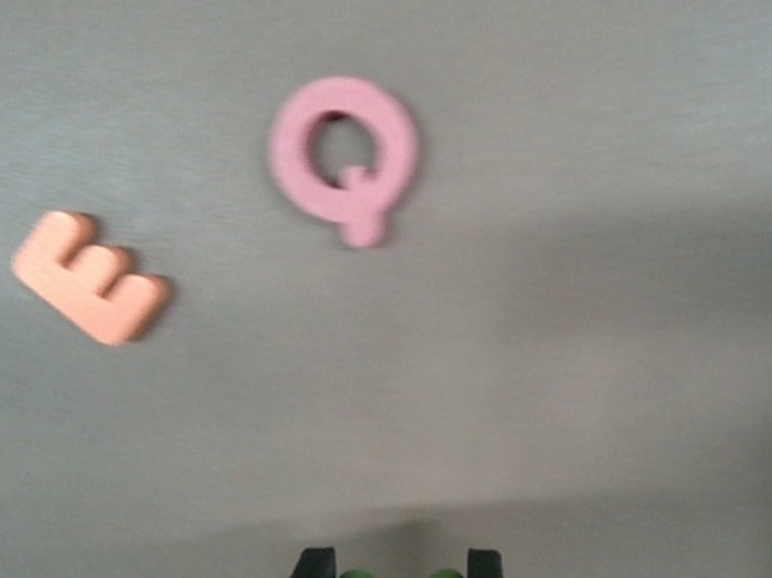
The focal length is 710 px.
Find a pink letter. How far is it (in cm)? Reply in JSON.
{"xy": [366, 196], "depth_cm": 16.4}
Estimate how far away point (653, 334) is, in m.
0.177
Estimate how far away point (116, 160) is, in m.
0.171
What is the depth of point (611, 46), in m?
0.165
